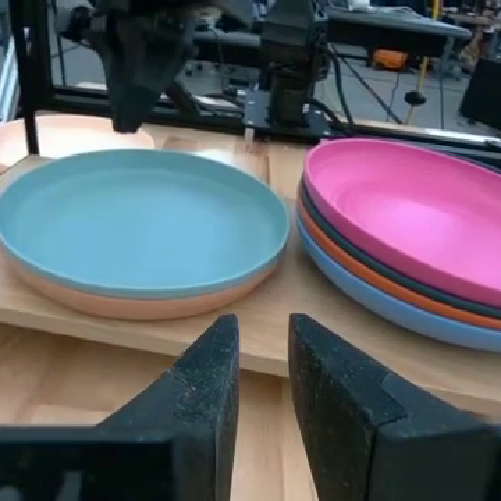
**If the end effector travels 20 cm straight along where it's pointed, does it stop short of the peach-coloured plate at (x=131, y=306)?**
Nope

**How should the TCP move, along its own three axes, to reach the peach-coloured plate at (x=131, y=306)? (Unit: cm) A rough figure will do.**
left: 6, down: 5, forward: 11

